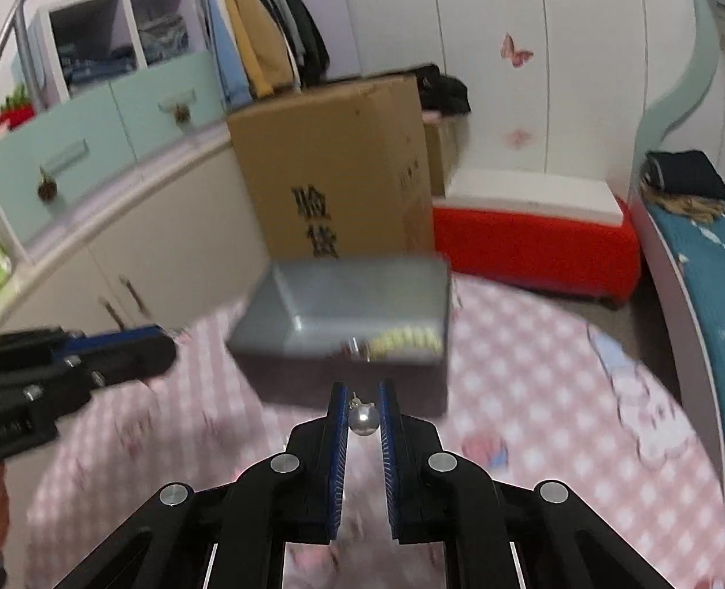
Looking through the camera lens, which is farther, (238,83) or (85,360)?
(238,83)

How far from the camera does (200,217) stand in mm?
874

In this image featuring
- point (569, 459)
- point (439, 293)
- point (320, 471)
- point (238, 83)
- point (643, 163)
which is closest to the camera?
point (320, 471)

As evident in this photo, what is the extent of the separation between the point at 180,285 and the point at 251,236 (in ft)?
0.98

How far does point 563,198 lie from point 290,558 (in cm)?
127.4

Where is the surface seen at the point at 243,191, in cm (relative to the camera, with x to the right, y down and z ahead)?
(-35.3, -30.9, 99.8)

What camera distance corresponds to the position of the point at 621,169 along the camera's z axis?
3.597 ft

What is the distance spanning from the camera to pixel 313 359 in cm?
20.6

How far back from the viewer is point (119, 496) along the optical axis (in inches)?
8.03

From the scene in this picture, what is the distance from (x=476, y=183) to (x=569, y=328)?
1.12 metres

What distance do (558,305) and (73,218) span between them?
1.57 meters

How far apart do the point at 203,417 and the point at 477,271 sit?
1.20 meters

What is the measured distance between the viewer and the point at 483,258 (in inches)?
49.10

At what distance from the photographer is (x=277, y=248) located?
1.10 m

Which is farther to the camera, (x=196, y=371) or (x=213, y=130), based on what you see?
(x=213, y=130)

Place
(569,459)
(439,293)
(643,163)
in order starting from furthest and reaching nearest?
1. (643,163)
2. (439,293)
3. (569,459)

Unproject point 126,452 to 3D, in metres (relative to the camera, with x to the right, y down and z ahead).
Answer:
(-0.206, 0.135, 0.238)

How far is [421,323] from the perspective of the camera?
297 mm

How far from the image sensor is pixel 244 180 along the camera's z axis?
3.238 ft

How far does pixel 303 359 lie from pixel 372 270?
0.10 meters

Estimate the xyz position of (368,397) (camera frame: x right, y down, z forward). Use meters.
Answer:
(0.004, 0.065, 0.221)

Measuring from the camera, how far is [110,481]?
0.22 meters

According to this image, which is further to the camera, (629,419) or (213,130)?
(213,130)
